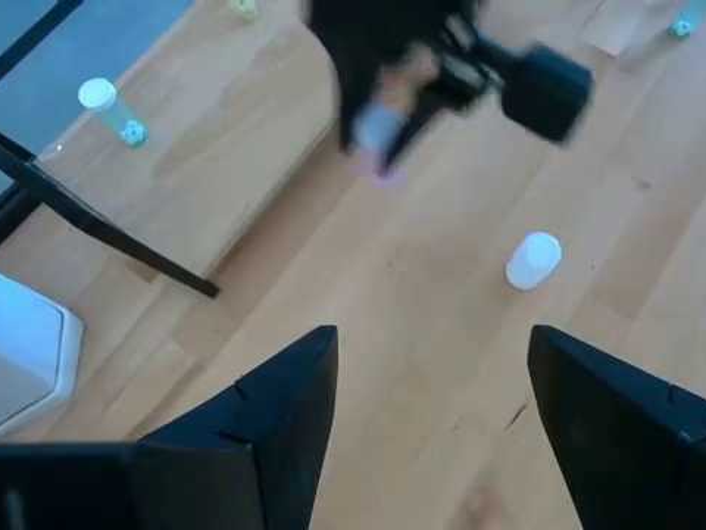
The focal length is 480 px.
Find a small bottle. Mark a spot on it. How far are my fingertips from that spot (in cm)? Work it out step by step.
Where the fingertips would meet: pixel (432, 352), depth ≈ 11.0 cm
Small bottle: pixel (97, 94), depth ≈ 37.1 cm
Ahead = object depth − fingertip depth = 37.1 − 11.0 = 26.1 cm
Right of the fingertips ≈ -23.9 cm
Down from the fingertips ≈ -15.6 cm
Straight-line distance = √(ahead² + right² + down²) = √(26.1² + (-23.9)² + (-15.6)²) = 38.7 cm
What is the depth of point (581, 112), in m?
0.217
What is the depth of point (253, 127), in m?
0.432
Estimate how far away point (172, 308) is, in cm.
43.1
